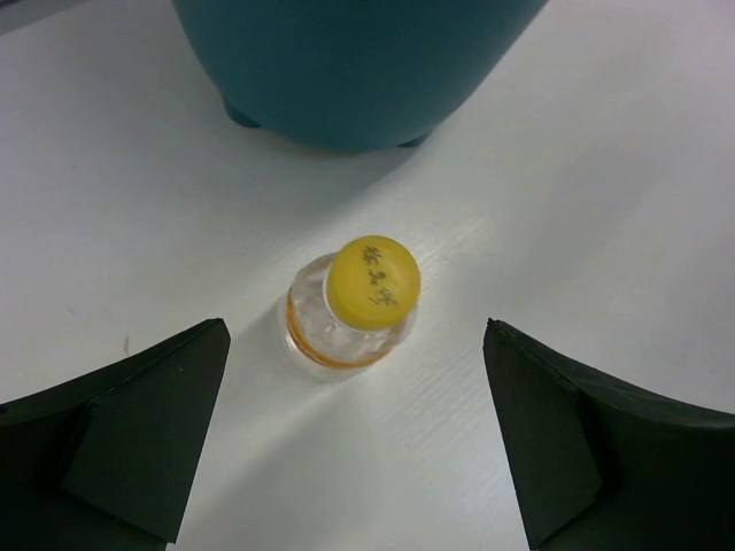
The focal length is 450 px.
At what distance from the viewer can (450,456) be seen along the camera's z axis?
11.08 inches

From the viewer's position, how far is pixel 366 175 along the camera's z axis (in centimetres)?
31.4

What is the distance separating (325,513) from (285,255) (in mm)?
157

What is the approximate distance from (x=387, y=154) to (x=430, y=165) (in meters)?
0.032

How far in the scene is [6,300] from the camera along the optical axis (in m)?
0.251

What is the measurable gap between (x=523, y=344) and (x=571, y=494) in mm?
39

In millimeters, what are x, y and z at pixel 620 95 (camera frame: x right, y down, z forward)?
(213, -154, 381)

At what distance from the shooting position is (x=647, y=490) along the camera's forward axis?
2.47 inches

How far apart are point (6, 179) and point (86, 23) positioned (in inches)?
4.71

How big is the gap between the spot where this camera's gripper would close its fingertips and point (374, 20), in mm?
107

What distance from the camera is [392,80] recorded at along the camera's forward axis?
7.56 inches

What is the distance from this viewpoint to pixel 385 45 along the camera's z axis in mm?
167

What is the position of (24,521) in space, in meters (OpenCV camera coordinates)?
(-0.052, 0.037, 0.067)

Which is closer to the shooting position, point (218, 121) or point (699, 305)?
point (218, 121)

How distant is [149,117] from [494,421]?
0.300m

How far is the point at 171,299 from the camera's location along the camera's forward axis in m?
0.269

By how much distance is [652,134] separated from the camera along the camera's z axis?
0.378m

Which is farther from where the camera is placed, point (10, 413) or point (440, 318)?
point (440, 318)

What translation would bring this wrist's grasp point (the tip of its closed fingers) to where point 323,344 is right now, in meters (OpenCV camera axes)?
(-0.014, 0.011, 0.043)

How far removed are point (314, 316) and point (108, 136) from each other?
206 millimetres

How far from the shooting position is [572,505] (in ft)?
0.281

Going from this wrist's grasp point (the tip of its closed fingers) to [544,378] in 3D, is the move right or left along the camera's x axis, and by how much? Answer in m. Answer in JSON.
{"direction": "right", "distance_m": 0.045}

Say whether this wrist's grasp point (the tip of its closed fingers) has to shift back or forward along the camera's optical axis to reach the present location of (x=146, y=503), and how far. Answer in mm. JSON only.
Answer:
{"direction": "back", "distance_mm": 51}

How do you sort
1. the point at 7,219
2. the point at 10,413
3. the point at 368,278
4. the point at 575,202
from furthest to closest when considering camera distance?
the point at 575,202, the point at 7,219, the point at 368,278, the point at 10,413

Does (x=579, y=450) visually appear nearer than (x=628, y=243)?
Yes

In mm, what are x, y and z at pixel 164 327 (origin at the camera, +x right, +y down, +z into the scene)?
(-122, 31, 265)

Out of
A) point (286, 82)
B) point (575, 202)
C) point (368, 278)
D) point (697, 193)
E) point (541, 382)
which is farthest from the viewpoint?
point (697, 193)
